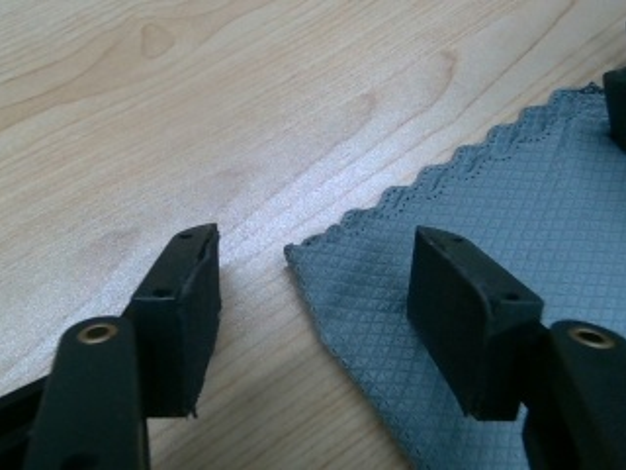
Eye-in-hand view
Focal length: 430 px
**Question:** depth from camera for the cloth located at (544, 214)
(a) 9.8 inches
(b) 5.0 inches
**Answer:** (b) 5.0 inches

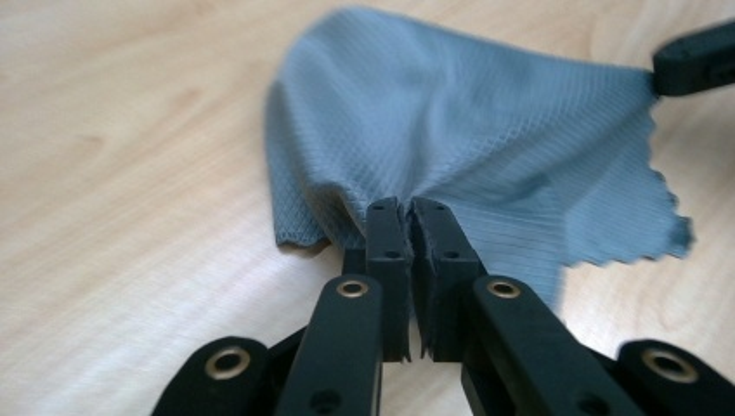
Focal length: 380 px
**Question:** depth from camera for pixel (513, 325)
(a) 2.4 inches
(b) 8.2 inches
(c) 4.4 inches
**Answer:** (a) 2.4 inches

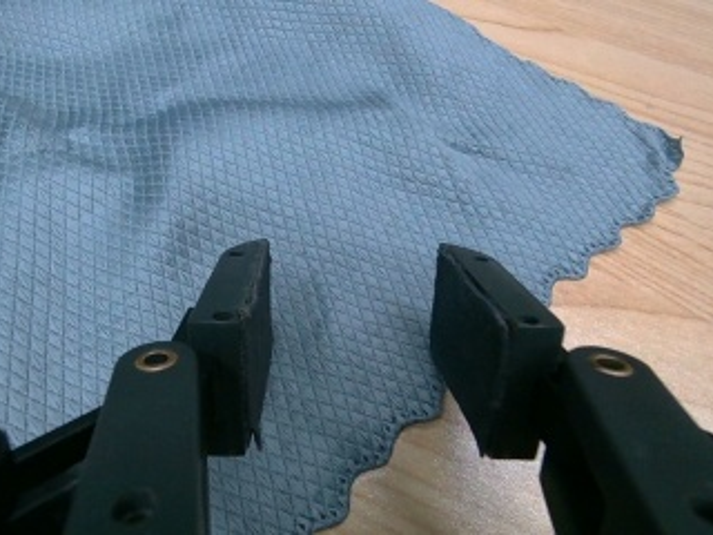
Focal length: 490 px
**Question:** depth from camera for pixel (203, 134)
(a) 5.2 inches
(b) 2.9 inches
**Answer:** (a) 5.2 inches

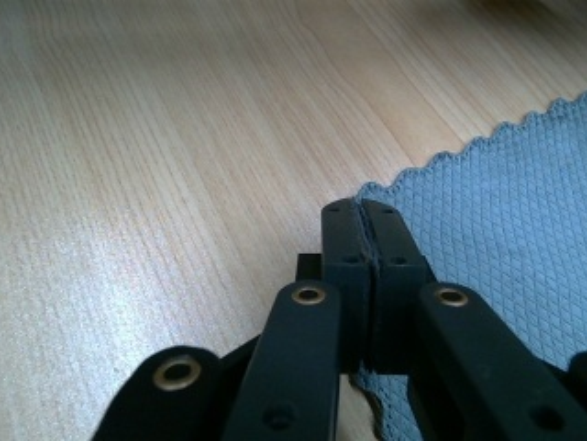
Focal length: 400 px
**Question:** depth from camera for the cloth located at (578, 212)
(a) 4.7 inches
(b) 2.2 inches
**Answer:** (a) 4.7 inches

